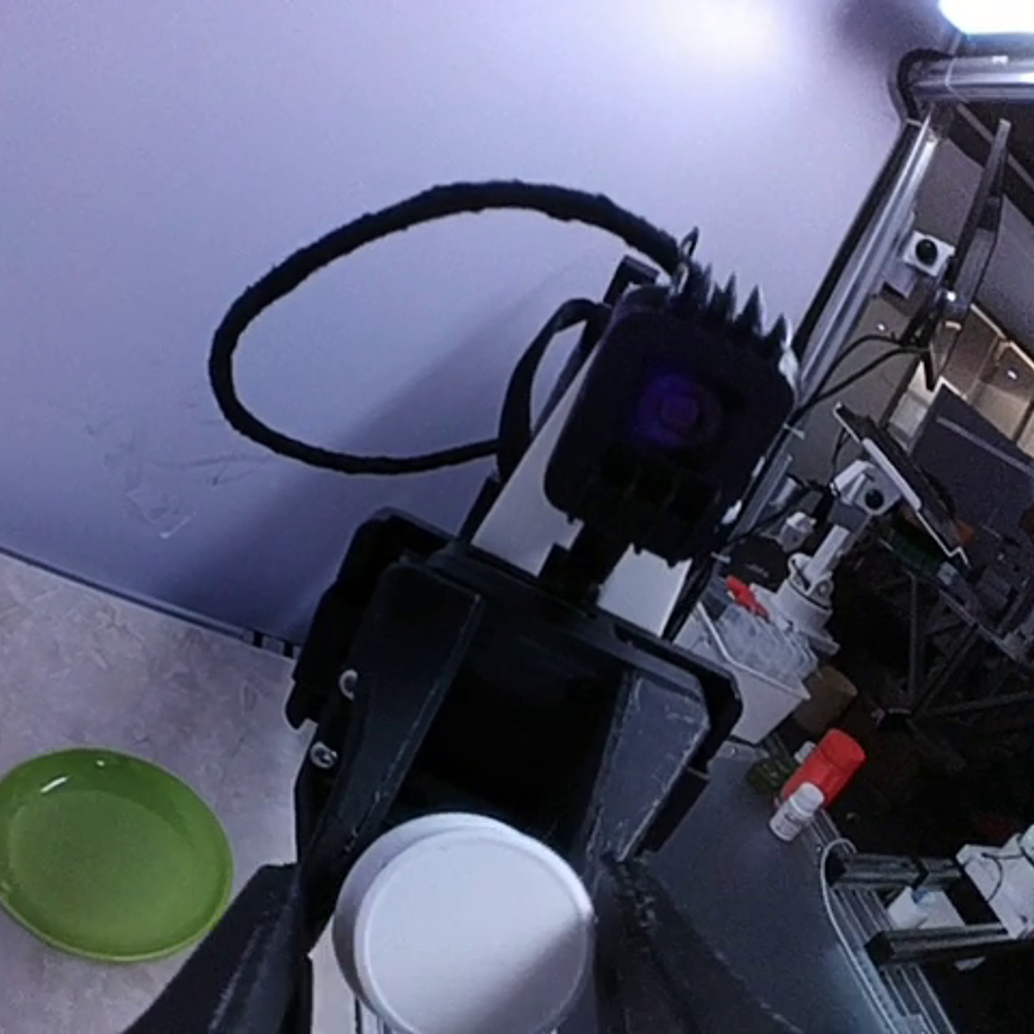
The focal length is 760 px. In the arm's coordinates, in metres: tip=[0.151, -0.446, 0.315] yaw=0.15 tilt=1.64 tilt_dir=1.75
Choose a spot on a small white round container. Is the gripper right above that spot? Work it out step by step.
Small white round container: pixel (462, 916)
Spot straight below the gripper: (451, 894)
Gap right in the picture ≈ -0.002 m
Gap up in the picture ≈ -0.010 m
Picture right, in the arm's axes = (cos(yaw), sin(yaw)) = (cos(0.15), sin(0.15)) = (0.989, 0.149)
Picture up, in the arm's axes = (-sin(yaw), cos(yaw)) = (-0.149, 0.989)
Move = gap right × picture right + gap up × picture up = -0.002 × (0.989, 0.149) + (-0.010) × (-0.149, 0.989) = (0.000, -0.010) m
Goal = tip + move = (0.151, -0.446) + (0.000, -0.010) = (0.151, -0.456) m
Length of the move = √(0.000² + (-0.010)²) = 0.010 m
Lined up (within 0.02 m)? 0.010 < 0.02, so yes
